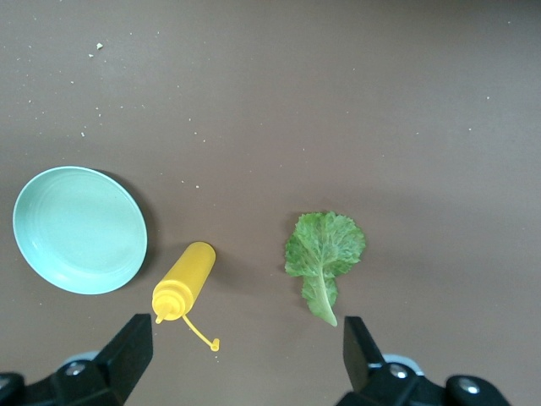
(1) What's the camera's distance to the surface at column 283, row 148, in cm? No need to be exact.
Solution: Roughly 46 cm
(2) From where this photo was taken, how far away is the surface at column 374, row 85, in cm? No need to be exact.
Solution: Roughly 43 cm
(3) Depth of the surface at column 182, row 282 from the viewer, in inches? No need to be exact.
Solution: Roughly 14 in
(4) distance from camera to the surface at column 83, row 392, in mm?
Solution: Roughly 94 mm
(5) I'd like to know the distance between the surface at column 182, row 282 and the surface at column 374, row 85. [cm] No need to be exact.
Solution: Roughly 34 cm
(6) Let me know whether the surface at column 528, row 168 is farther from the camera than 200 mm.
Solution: Yes
